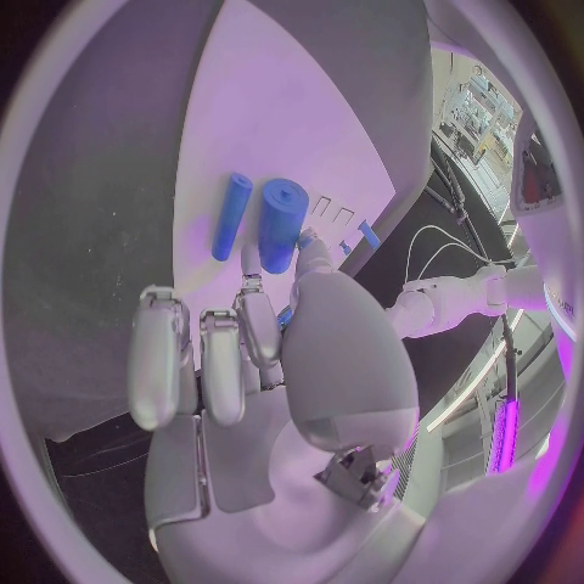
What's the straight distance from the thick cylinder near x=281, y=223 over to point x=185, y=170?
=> About 6.5 centimetres
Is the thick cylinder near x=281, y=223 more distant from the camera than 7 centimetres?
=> Yes
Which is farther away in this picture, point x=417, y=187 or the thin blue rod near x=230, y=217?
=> Point x=417, y=187
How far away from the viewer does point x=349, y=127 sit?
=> About 11.1 centimetres
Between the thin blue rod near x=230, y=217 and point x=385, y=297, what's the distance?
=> About 87.2 centimetres
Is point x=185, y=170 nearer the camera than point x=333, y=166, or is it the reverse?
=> Point x=185, y=170
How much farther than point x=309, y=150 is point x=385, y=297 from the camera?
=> About 66.0 centimetres
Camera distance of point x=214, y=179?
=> About 8.6 centimetres
